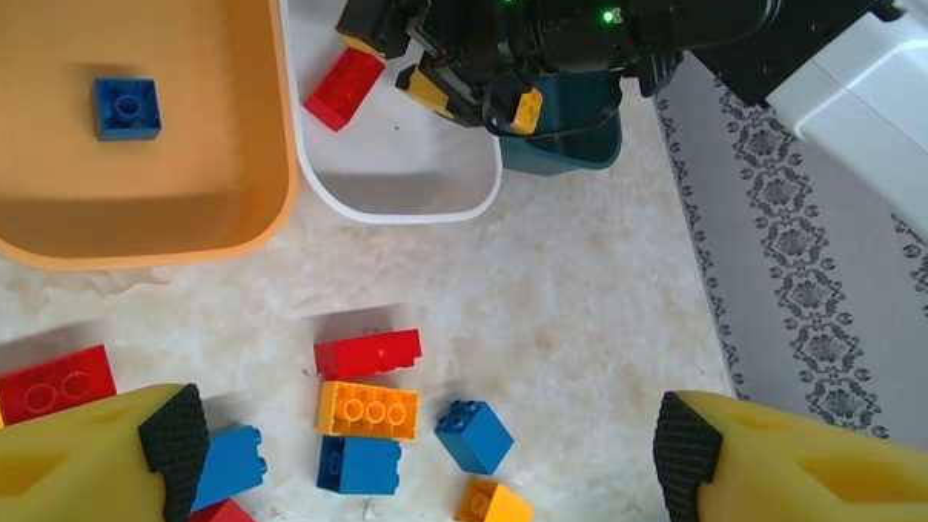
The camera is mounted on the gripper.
In pixel coordinates where y counts downward from the top row, which of the small yellow-orange hollow plastic brick at (x=355, y=410) or the blue lego at (x=126, y=108) has the larger y value?
The small yellow-orange hollow plastic brick
Between the claim that the blue brick at (x=472, y=433) is further left than the blue lego at (x=126, y=108) and the claim that the blue lego at (x=126, y=108) is further left than the blue brick at (x=472, y=433), which is correct, the first claim or the second claim?
The second claim
Using only one horizontal arrow key, which one, left or right, walks a crosshair from the blue lego at (x=126, y=108) onto the small yellow-orange hollow plastic brick at (x=355, y=410)?
Right
On which side of the small yellow-orange hollow plastic brick at (x=355, y=410), left or right as the camera sees it, should a brace go so it doesn't tip when the gripper pushes it sideways?
Left
